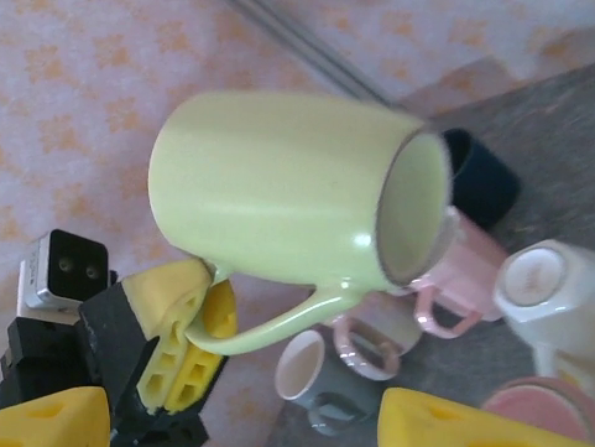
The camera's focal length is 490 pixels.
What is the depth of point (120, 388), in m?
0.198
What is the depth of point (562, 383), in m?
0.276
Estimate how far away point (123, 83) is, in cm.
68.9
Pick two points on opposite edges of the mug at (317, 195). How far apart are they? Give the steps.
Actual span ~ 11.8 cm
Opposite edges: (167, 239), (449, 157)
Apparent span = sqrt((449 - 167)**2 + (239 - 157)**2) = 294 px
